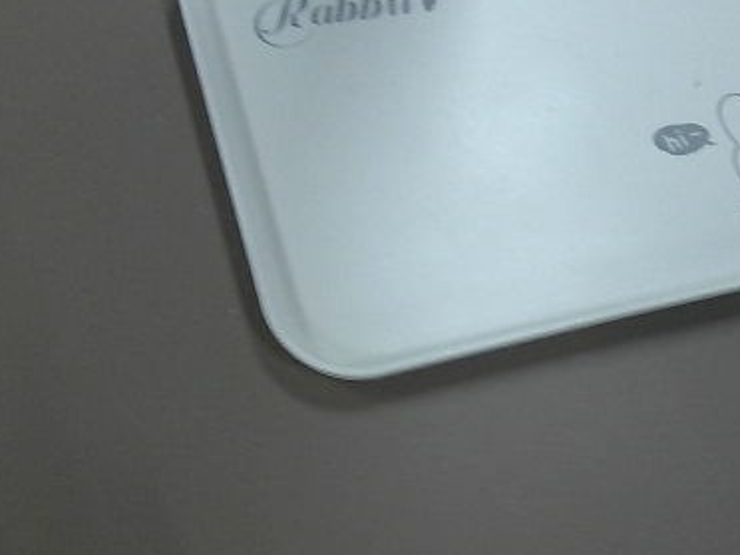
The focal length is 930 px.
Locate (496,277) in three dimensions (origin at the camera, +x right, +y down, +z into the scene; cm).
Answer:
(5.1, 0.0, 36.9)

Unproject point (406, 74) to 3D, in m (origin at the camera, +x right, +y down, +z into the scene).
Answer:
(0.016, -0.089, 0.410)

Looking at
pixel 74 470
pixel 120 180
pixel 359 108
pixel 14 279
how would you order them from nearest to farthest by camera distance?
pixel 74 470
pixel 14 279
pixel 120 180
pixel 359 108

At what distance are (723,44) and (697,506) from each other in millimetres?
230

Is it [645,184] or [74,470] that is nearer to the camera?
[74,470]

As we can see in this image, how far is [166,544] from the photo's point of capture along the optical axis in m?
0.31

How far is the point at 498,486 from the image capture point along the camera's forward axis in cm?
33.4

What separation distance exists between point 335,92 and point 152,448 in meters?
0.17

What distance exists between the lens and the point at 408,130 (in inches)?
15.63

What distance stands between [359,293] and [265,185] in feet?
0.19

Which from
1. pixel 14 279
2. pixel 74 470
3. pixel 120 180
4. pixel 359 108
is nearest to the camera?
pixel 74 470

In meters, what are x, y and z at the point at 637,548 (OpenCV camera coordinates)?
(0.098, 0.099, 0.329)

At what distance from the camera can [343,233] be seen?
37.0 centimetres

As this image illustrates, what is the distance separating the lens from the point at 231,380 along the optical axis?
34.0cm

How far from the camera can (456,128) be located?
1.315 ft

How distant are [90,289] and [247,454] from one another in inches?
3.35

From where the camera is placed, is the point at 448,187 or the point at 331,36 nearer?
the point at 448,187

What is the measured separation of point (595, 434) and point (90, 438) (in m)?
0.18

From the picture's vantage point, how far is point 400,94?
405 millimetres

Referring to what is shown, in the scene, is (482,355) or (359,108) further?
(359,108)

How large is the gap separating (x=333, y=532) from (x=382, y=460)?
1.23 inches

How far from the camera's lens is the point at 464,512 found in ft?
1.07

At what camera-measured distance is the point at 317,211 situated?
1.225 ft
